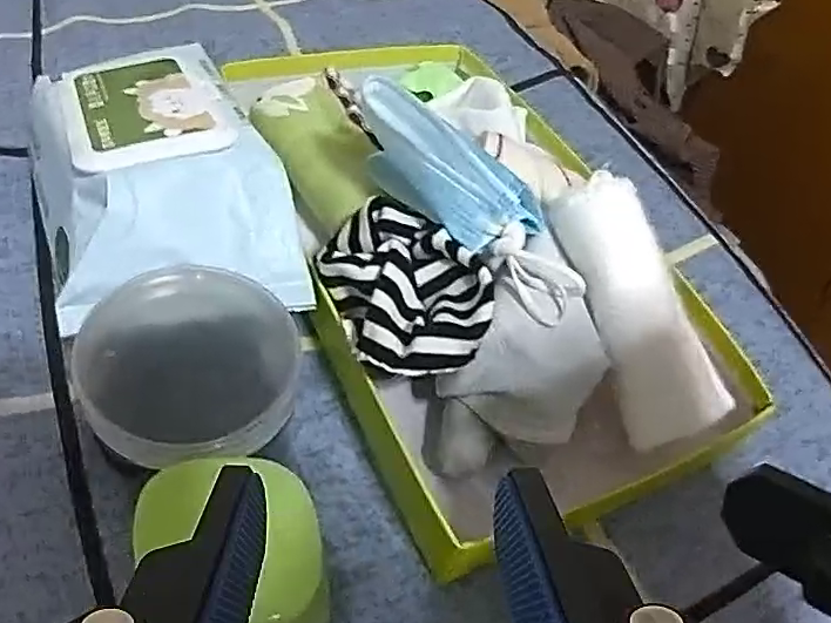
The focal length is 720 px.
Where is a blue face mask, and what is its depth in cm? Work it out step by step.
Position in the image: (455, 169)
Opposite edges: (416, 206), (469, 135)
Apparent span = √((469 − 416)² + (206 − 135)²) = 89 px
Actual span ≈ 3.3 cm
Depth = focal length × actual span / apparent span = 720 × 3.3 / 89 = 26.7 cm
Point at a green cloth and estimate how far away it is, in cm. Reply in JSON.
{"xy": [315, 146], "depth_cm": 33.3}
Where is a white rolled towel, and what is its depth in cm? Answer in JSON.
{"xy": [649, 316], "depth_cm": 25.0}
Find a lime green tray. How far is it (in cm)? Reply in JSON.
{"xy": [755, 424], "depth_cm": 25.2}
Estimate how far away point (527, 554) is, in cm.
9.8
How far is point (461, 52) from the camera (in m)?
0.419
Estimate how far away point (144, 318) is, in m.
0.219
